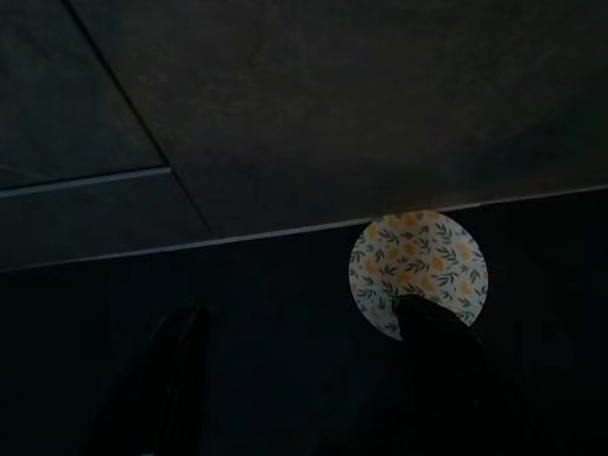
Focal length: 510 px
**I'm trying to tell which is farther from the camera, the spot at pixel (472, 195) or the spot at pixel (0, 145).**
The spot at pixel (472, 195)

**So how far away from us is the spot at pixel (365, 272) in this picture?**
71.2 centimetres

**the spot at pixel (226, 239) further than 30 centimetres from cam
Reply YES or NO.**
YES

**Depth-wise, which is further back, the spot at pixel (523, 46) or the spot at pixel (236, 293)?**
The spot at pixel (236, 293)

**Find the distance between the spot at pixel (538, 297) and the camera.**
70.5 centimetres

